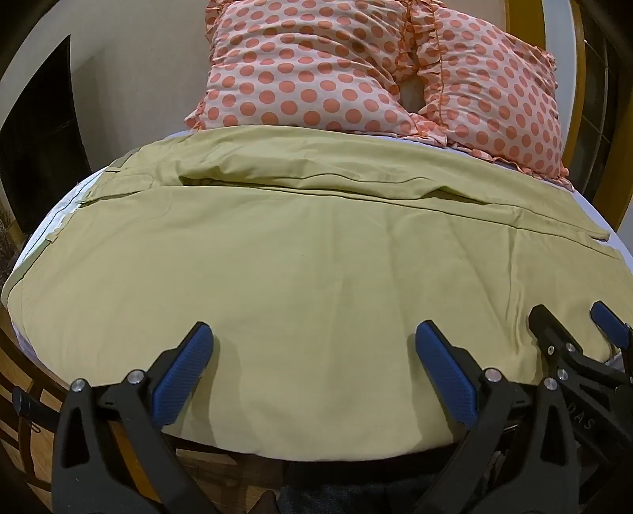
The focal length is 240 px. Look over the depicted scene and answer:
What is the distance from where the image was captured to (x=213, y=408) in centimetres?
8.4

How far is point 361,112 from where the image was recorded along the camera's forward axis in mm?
361

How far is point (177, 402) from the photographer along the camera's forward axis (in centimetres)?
6.4

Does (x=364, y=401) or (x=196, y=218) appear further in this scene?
(x=196, y=218)

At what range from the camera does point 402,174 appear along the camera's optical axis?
0.747 ft

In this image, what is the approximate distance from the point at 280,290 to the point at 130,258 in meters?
0.13

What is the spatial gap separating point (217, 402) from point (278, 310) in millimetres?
57

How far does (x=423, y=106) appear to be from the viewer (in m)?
0.41

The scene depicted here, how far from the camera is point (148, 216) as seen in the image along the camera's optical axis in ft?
0.61

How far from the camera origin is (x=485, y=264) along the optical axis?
145mm

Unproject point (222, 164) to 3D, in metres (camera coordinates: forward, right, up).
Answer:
(0.213, -0.092, 0.092)

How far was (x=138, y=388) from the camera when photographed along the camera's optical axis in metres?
0.05

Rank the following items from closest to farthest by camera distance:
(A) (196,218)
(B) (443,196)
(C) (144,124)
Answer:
(A) (196,218)
(B) (443,196)
(C) (144,124)

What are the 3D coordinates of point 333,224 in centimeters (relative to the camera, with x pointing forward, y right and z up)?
(17.7, 1.3, 2.5)

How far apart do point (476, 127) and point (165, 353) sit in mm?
526

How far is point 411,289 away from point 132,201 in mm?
282

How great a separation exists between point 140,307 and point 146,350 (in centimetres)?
3.2

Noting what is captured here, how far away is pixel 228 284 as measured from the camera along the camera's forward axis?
136 millimetres

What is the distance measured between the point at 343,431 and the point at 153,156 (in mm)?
447

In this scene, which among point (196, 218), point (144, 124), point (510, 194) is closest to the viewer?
point (196, 218)

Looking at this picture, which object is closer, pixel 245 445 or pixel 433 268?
pixel 245 445

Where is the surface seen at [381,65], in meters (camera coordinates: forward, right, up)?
(0.370, 0.134, 0.398)
